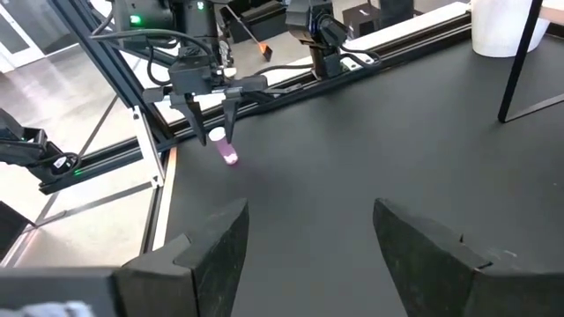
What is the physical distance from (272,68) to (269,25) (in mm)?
3024

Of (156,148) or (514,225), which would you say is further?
(156,148)

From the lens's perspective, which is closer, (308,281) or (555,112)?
(308,281)

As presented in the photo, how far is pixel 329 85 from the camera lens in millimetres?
558

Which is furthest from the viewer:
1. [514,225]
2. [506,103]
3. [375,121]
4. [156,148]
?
[156,148]

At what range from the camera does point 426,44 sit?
1.795 ft

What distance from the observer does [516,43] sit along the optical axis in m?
0.455

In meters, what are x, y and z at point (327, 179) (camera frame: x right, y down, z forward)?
(0.061, 0.026, 0.393)

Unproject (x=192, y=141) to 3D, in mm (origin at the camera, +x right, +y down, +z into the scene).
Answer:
(-181, -38, 567)

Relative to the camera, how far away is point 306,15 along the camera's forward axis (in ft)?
1.566

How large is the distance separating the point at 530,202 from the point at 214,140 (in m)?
0.404

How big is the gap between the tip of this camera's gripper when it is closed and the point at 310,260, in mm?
224

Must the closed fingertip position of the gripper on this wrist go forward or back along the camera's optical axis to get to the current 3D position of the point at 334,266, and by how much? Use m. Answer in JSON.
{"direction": "forward", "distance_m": 0.191}

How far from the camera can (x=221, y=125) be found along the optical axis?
1.871ft

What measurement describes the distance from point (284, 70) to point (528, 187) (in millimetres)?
498

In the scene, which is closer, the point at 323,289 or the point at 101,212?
the point at 323,289

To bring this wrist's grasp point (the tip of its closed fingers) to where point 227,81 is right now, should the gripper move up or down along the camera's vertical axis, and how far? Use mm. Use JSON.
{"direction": "up", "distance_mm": 133}

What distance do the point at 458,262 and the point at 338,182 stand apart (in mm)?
324

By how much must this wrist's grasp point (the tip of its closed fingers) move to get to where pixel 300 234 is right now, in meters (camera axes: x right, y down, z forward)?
(0.010, 0.071, 0.232)

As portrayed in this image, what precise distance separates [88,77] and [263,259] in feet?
15.862

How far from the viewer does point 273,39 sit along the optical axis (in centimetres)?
334.2

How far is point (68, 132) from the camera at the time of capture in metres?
2.819

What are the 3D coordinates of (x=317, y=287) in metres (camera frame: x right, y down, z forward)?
(0.035, 0.130, 0.289)

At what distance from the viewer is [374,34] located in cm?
65.3

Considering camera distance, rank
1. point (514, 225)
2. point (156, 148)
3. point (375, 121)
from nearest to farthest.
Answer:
point (514, 225), point (375, 121), point (156, 148)

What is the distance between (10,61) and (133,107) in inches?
220.05

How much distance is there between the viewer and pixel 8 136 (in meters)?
0.495
